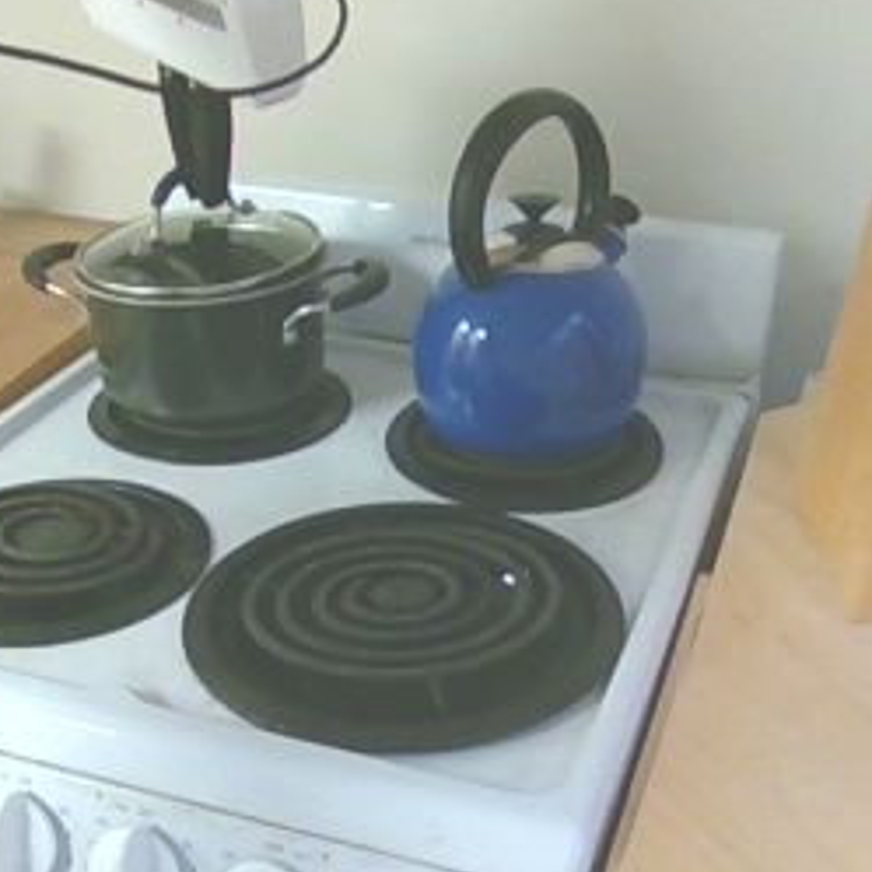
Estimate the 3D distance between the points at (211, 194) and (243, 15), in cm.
16.7
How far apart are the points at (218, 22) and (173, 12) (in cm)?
4.5
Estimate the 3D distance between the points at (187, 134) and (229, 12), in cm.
13.6
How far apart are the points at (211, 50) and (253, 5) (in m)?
0.054
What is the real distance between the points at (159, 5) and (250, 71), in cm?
9.6
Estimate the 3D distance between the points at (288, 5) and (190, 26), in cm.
7.1
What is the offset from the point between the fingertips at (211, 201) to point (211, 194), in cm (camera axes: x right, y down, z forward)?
0.2, 0.0, -1.5
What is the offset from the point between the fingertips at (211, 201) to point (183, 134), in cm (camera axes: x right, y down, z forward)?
-1.4, -3.3, -3.5
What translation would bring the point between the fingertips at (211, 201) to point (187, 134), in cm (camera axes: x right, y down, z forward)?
-1.1, -3.2, -3.8
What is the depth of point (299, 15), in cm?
77.8
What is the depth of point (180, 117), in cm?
88.0
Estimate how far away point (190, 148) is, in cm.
88.9
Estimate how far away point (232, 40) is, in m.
0.780
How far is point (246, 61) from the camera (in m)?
0.773
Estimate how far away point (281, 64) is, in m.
0.783
